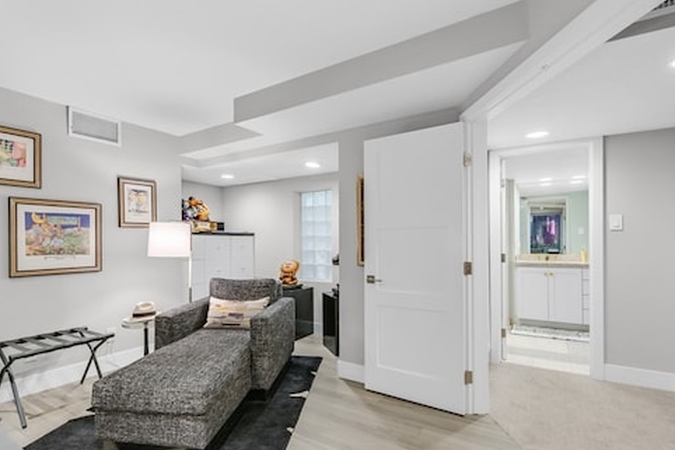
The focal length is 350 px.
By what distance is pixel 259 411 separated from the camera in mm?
2399

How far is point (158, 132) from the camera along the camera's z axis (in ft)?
11.8

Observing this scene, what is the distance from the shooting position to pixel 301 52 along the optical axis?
2240 mm

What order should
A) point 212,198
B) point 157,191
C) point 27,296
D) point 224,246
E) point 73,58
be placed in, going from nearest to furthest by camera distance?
1. point 73,58
2. point 27,296
3. point 157,191
4. point 224,246
5. point 212,198

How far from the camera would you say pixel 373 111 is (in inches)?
109

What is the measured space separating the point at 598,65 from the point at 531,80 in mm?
422

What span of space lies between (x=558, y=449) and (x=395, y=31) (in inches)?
102

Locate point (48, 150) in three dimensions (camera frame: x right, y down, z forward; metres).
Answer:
(-2.40, -0.61, 2.76)

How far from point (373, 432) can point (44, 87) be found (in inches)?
134

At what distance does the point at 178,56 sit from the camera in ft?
7.29

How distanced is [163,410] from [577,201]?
20.4 feet

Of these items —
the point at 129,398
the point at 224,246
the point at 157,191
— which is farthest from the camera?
the point at 224,246

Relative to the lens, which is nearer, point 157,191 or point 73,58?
point 73,58

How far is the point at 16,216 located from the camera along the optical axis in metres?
2.52

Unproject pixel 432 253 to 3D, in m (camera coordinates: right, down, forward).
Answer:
(0.67, 0.21, 2.61)

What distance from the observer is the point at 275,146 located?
12.0 ft

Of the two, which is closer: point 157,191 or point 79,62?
point 79,62

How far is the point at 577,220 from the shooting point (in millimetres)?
5724

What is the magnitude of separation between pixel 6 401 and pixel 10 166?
1763 millimetres

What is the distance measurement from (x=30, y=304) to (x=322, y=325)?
2948 mm

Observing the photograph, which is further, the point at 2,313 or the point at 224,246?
the point at 224,246

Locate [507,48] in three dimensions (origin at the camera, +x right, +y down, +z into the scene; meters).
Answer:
(0.85, -0.89, 1.93)

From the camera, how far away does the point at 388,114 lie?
284cm
